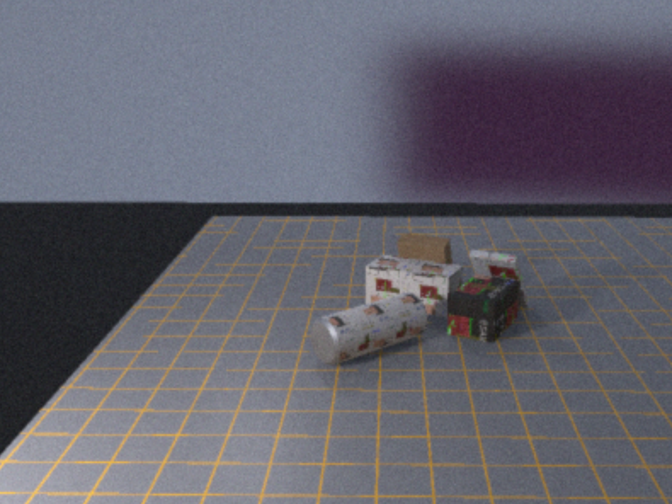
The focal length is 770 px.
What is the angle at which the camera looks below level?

17°

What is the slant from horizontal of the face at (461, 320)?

90°

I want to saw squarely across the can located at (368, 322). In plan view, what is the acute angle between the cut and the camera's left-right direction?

54°

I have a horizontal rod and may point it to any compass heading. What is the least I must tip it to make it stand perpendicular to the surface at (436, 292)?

0°

